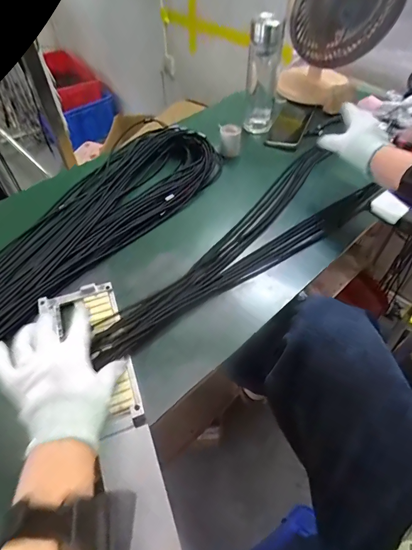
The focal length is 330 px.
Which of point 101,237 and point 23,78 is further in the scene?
point 23,78

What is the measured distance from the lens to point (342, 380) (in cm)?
44.4

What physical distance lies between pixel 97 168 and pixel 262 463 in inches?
34.14

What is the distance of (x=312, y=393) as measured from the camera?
456mm

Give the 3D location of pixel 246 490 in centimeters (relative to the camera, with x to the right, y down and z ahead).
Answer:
(11.1, 59.4, 91.9)

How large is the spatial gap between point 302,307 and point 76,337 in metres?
0.29

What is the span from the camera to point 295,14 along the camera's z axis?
632mm

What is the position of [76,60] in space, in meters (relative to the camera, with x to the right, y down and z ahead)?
(-0.842, -1.390, 2.163)

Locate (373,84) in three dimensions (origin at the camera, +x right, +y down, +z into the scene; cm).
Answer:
(47.5, -53.8, 94.1)

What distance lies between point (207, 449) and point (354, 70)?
3.786 feet

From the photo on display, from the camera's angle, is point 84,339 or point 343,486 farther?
point 343,486

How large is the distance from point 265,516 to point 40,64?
4.693ft

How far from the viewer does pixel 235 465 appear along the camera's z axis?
93.7cm

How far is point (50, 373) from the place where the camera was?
0.31m

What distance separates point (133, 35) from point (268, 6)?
1.10m

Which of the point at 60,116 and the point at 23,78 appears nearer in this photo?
the point at 23,78

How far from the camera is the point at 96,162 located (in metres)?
0.66

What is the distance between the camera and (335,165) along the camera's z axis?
58.3cm

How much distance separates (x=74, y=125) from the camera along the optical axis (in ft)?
7.32

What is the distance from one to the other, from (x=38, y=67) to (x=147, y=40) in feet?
2.69

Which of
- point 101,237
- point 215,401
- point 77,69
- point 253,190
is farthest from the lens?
point 77,69

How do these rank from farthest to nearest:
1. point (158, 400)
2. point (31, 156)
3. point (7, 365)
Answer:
point (31, 156) > point (158, 400) > point (7, 365)

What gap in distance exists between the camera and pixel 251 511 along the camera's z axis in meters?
0.91
